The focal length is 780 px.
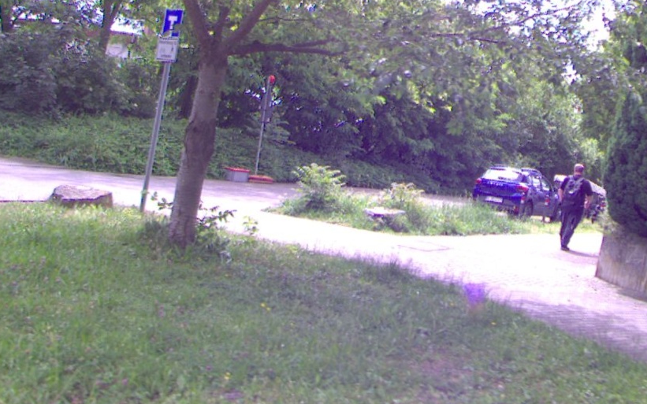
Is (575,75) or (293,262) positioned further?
(293,262)

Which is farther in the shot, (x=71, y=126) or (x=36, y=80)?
(x=36, y=80)

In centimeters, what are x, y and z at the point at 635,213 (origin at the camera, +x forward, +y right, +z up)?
(1052, 441, -17)

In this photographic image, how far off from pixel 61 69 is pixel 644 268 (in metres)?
15.1

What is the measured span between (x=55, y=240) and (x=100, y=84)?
15038mm

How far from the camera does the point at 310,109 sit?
27.0 m

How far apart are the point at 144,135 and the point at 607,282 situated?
537 inches

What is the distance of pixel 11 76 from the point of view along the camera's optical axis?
21075 millimetres

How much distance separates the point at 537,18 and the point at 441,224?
7.28m

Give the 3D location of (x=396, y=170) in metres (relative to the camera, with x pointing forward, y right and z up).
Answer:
(30.45, 2.88, 1.21)

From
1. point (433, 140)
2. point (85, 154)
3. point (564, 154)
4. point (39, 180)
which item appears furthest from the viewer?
point (564, 154)

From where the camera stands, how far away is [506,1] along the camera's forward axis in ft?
24.5

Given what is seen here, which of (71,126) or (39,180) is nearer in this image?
(39,180)

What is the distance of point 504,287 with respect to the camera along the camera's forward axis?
975cm

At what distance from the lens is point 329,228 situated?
14016mm

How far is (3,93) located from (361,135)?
13.6 meters

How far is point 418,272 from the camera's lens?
9136 mm

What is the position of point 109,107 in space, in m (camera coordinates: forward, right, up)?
(22.42, -5.79, 2.55)

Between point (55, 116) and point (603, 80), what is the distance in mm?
17362

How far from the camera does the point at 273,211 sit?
52.3 ft

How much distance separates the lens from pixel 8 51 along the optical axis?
71.1ft

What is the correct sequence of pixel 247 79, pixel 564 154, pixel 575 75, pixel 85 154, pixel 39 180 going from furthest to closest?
pixel 564 154, pixel 247 79, pixel 85 154, pixel 39 180, pixel 575 75

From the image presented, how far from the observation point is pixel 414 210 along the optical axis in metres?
15.2
